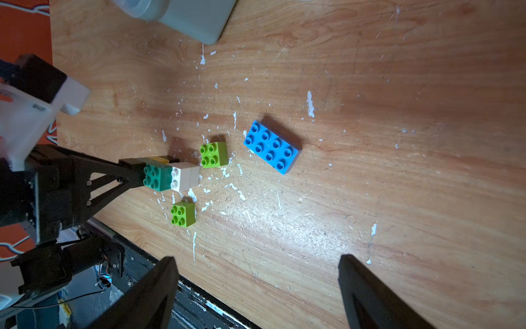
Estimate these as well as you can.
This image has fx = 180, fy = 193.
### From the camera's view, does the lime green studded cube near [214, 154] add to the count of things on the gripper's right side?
no

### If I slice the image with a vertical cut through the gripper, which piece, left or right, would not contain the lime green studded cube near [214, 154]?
right

